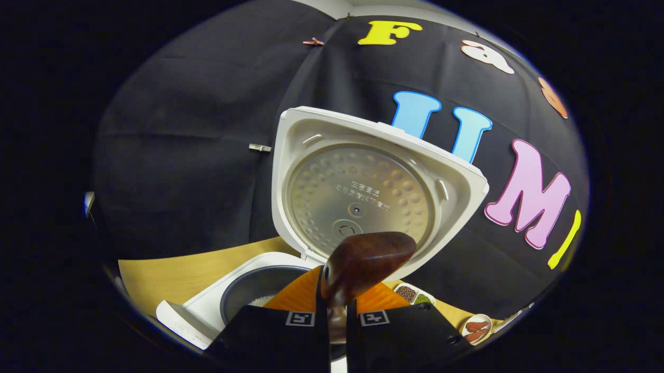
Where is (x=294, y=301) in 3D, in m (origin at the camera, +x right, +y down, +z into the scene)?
(-0.023, 0.078, 0.078)

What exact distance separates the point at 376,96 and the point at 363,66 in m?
0.211

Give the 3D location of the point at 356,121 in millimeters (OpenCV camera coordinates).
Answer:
(21, -64, 135)

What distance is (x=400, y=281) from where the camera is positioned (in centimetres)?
42.3

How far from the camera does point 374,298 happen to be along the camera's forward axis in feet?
0.262

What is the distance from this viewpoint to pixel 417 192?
142mm

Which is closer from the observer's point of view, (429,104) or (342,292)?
(342,292)

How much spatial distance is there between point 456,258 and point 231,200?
829mm

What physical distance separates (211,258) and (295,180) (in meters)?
0.370

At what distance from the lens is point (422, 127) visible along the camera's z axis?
17.34 inches

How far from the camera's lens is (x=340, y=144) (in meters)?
0.152

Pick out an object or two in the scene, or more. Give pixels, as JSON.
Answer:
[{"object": "little white rice", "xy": [259, 301]}]

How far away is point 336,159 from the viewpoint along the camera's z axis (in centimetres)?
16.2

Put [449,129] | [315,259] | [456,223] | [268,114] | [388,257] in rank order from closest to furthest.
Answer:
[388,257]
[456,223]
[315,259]
[449,129]
[268,114]

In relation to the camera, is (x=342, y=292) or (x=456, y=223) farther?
(x=456, y=223)

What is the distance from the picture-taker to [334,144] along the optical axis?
0.154 meters

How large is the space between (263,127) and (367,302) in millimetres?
678

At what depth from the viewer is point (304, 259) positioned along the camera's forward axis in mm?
241
